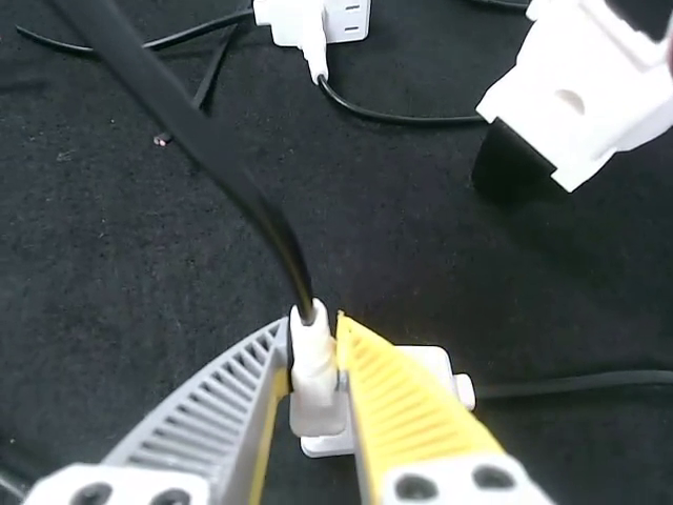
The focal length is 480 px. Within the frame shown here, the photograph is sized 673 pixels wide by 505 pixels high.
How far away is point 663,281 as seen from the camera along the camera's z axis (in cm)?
19.3

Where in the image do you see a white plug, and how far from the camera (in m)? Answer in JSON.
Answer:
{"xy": [313, 370], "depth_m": 0.117}

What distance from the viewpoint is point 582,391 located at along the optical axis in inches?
6.76

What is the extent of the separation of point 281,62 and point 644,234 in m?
0.184

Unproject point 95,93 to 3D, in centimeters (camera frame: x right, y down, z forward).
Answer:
(-10.9, -7.3, 22.8)

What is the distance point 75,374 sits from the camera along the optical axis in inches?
6.60

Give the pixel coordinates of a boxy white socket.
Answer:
(436, 370)

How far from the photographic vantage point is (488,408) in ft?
0.551

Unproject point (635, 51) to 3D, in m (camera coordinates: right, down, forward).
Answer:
(0.065, -0.041, 0.100)

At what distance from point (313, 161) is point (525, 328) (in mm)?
111

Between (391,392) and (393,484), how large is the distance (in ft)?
0.088

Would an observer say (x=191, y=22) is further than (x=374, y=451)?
Yes

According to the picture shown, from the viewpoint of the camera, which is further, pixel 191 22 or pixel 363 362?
pixel 191 22

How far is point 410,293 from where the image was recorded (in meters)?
0.187

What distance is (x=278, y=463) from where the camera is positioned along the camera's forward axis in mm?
157

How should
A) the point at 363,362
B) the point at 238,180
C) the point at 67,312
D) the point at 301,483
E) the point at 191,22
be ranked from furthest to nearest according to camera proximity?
the point at 191,22
the point at 67,312
the point at 301,483
the point at 363,362
the point at 238,180

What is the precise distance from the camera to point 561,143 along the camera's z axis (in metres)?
0.131

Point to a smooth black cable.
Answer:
[201,126]

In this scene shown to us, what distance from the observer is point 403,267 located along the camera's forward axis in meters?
0.192

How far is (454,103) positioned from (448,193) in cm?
5.4
